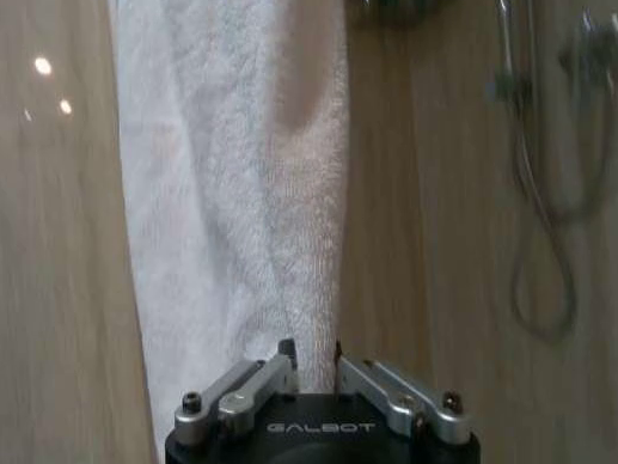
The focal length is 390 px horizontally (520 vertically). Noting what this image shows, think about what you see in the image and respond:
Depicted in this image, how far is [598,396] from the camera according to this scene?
0.813 meters

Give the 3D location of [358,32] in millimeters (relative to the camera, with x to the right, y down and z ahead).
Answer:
(145, -445, 1161)

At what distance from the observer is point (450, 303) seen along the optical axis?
116.0 centimetres

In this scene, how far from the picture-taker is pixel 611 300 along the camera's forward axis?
0.780 metres

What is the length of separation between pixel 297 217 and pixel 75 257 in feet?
2.838

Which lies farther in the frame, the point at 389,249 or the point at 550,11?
the point at 389,249

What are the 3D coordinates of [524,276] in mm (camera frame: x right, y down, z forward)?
(502, 78, 937)

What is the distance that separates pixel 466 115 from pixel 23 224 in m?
1.099

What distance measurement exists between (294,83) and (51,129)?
0.879m

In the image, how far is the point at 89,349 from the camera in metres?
0.878

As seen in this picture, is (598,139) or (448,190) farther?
(448,190)

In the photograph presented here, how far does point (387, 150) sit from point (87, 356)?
91.6cm

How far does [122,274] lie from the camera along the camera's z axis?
2.971 ft

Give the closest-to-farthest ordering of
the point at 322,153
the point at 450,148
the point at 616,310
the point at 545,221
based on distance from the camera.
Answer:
the point at 322,153, the point at 616,310, the point at 545,221, the point at 450,148

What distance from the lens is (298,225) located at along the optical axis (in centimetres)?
18.4

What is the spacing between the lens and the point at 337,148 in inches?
7.53

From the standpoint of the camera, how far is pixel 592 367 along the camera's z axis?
818 mm

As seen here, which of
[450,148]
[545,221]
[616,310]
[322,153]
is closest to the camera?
[322,153]

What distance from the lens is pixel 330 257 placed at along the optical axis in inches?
7.20

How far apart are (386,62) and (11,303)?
1.092m

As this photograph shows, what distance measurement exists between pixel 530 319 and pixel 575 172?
269mm

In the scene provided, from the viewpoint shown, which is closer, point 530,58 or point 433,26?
point 530,58

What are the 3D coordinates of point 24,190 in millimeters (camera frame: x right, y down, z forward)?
(-630, -68, 826)
